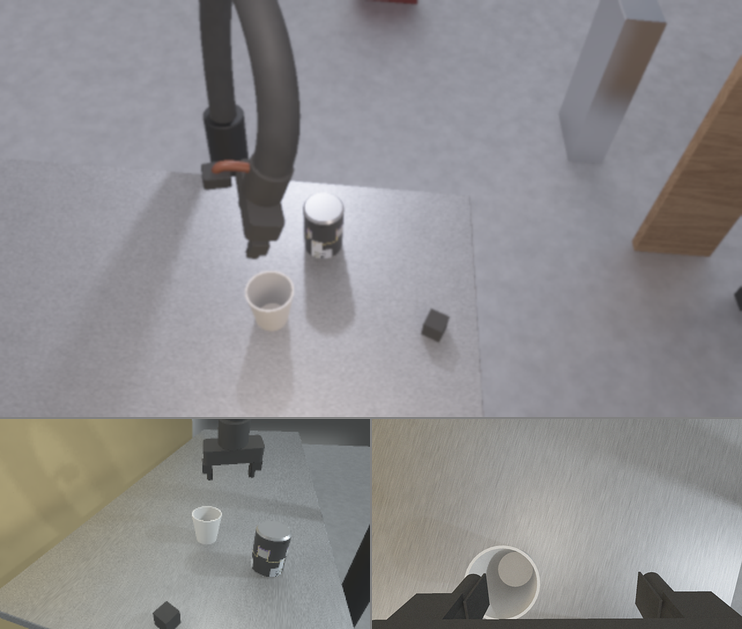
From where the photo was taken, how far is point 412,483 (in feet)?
0.97

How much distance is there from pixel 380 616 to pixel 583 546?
30.8cm

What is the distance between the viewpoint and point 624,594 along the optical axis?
298 millimetres

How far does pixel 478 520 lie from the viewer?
0.973 feet

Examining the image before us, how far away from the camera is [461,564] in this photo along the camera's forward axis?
0.965ft

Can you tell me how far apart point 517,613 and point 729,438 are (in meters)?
0.39

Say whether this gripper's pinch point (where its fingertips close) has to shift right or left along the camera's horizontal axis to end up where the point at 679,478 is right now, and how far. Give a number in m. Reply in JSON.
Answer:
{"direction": "right", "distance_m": 0.182}

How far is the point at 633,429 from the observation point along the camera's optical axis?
1.004 feet

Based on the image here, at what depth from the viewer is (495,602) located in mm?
239

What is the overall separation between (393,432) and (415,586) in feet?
0.75

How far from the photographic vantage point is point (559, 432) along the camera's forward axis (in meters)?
0.30

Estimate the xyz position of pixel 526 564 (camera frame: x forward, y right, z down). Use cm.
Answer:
(29.2, -4.4, 5.8)

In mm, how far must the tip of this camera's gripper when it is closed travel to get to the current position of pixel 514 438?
253

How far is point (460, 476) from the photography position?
298 millimetres

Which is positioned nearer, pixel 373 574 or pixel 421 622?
pixel 421 622

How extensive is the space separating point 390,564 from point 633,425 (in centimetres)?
41.2

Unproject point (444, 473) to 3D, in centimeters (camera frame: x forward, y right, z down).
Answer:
(29.7, -16.6, -7.4)

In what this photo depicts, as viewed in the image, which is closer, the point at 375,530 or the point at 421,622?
the point at 421,622

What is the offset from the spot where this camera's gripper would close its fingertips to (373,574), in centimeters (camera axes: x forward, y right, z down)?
(16.9, -26.7, 3.4)

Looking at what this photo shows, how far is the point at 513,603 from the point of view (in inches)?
9.56

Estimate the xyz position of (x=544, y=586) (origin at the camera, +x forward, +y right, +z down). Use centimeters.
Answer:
(29.6, -1.8, 9.1)

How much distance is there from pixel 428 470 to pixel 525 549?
184 mm

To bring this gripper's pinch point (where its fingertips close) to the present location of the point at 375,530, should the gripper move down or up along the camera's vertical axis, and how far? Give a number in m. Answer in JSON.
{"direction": "up", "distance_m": 0.029}

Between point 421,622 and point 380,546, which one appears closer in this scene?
point 421,622

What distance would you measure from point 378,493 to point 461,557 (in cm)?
15.3
